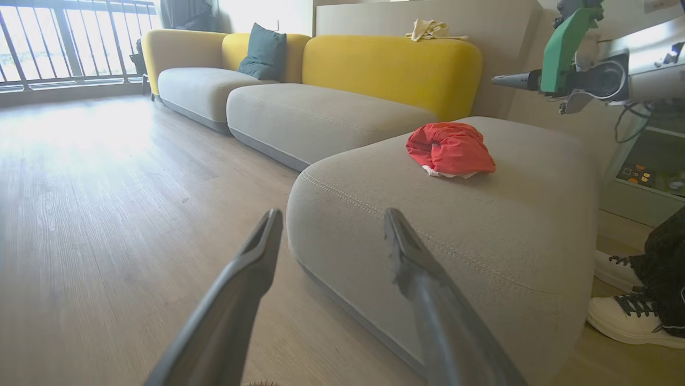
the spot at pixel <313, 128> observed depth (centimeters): 108
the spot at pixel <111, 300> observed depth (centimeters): 62
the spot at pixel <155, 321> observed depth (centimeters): 59
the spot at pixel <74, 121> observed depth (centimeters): 176
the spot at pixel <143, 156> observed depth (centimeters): 134
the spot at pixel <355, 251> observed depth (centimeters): 50
